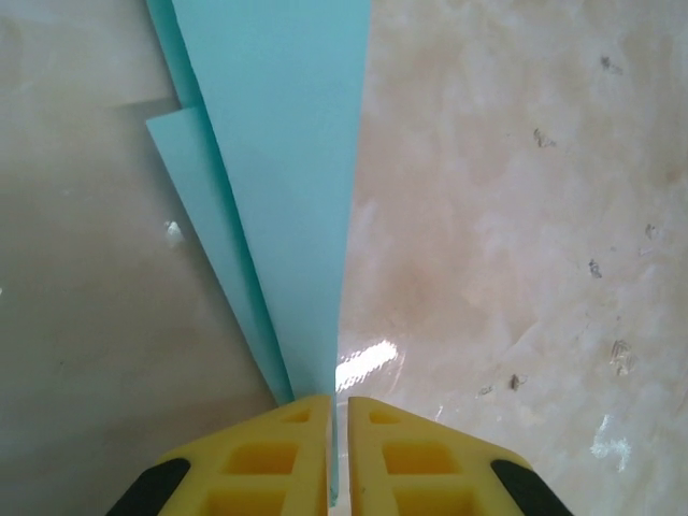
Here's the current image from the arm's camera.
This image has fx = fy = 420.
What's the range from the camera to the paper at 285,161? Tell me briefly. About 87 mm.
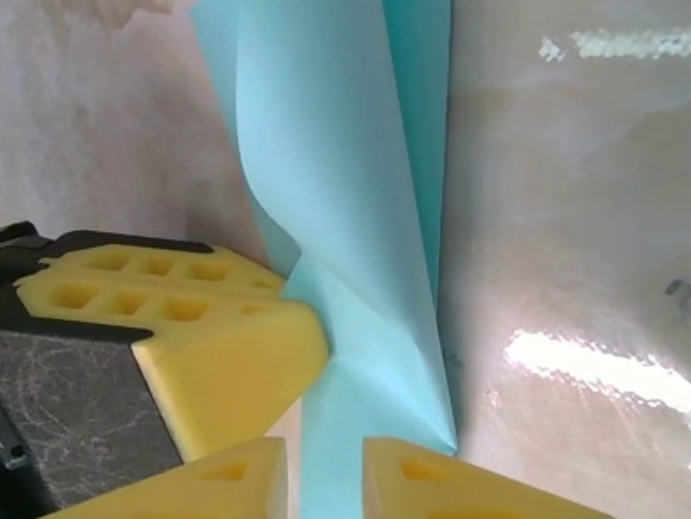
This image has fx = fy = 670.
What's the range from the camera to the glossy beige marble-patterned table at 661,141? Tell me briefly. About 92 mm.
